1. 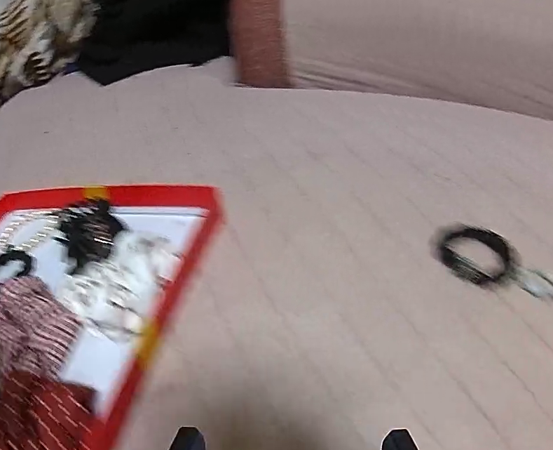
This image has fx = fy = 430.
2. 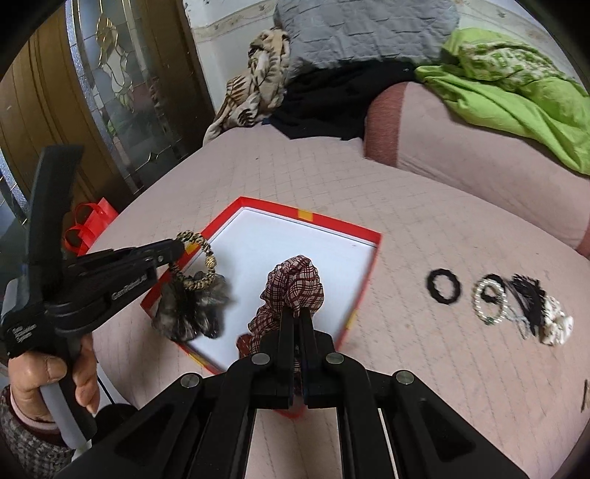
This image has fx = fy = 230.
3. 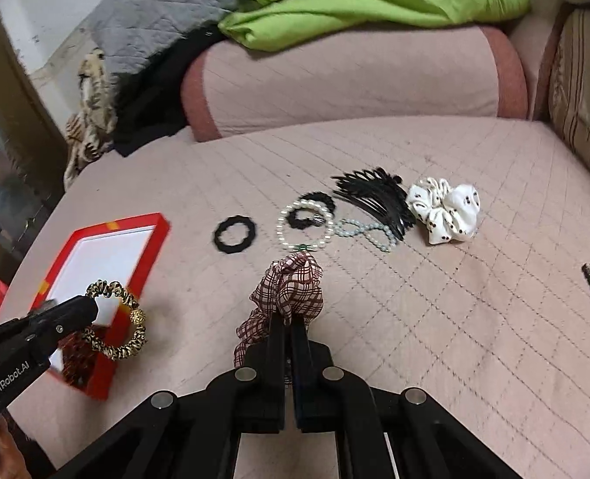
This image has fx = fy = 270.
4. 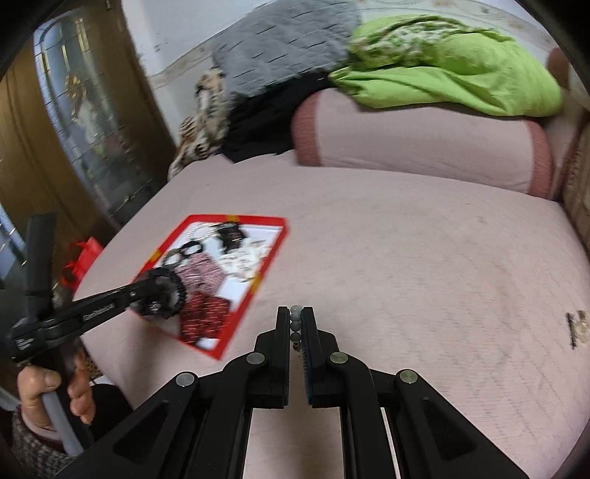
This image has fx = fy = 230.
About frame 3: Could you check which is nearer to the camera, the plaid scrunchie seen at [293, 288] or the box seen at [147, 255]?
the plaid scrunchie
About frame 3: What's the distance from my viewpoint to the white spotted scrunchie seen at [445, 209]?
237 mm
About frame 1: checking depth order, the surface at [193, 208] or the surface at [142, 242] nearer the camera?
the surface at [142, 242]
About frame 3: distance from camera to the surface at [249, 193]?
375 mm
